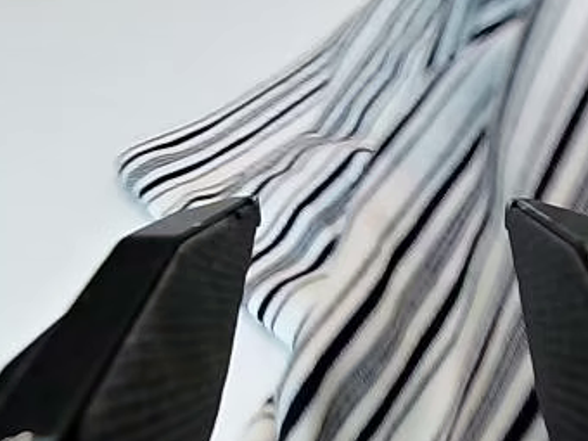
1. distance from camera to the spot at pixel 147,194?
About 209 millimetres.
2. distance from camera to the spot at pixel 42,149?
About 248 millimetres.
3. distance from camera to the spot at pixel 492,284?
About 142 millimetres.
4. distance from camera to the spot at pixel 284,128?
About 215 millimetres.
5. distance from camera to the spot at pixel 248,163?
About 207 millimetres.
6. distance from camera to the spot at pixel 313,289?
About 157 millimetres.
